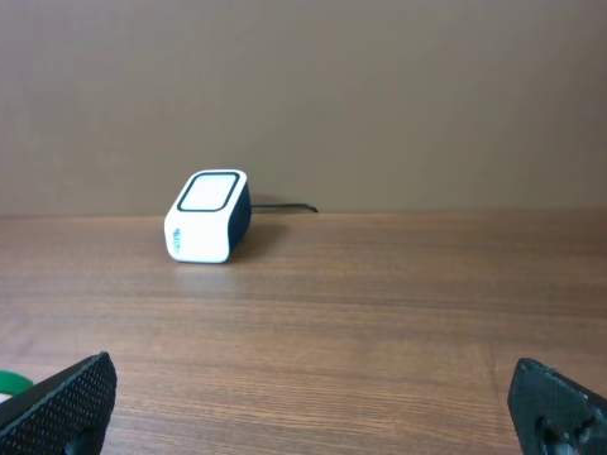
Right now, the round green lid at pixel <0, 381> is 30 centimetres from the gripper tips.
